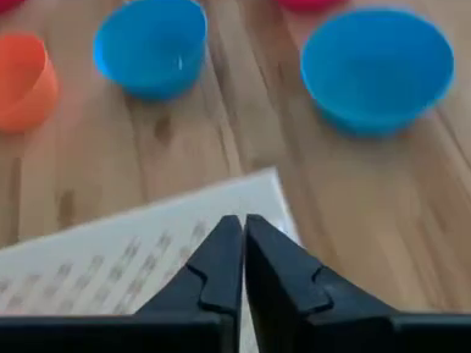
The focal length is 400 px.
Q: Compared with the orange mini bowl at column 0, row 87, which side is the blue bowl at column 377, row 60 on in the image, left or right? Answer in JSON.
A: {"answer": "right"}
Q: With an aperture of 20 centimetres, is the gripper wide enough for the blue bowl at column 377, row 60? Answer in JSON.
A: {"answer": true}
